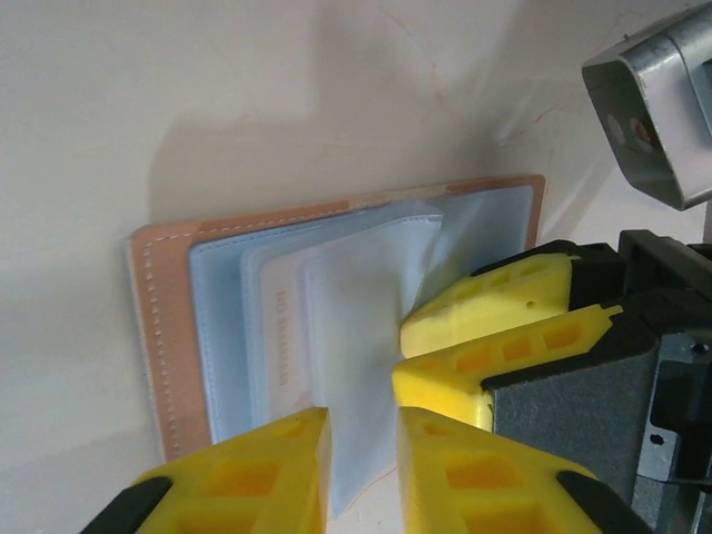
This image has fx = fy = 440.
Input: how far the card holder located at x=168, y=323 from the whitish card located at x=284, y=339
Roughly is fine.
Output: approximately 3 cm
Input: Estimate how far from the lens the whitish card located at x=284, y=339 is. Roughly is fine.
Output: approximately 13 cm
Input: What's the range from the camera to pixel x=432, y=230? Roughly is fine.
Output: approximately 15 cm
Input: What's the z-distance of pixel x=234, y=134 from the camera? Roughly is fine.
Output: approximately 11 cm
